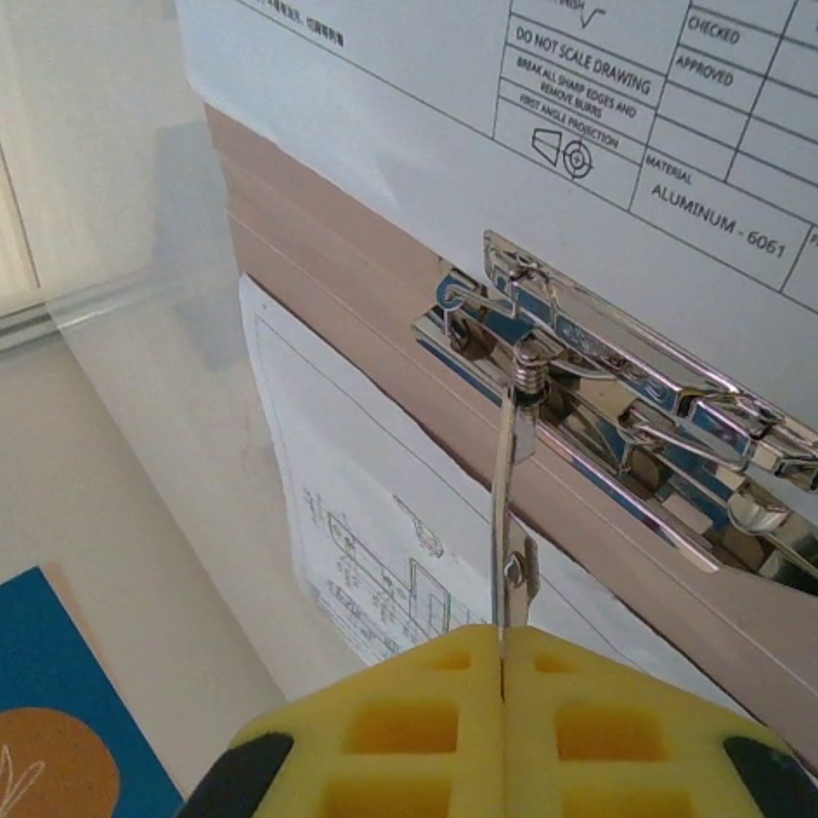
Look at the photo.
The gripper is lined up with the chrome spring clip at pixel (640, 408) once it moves 0.9 in right and 0.9 in up.
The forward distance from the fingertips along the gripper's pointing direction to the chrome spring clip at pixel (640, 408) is 1.4 in.
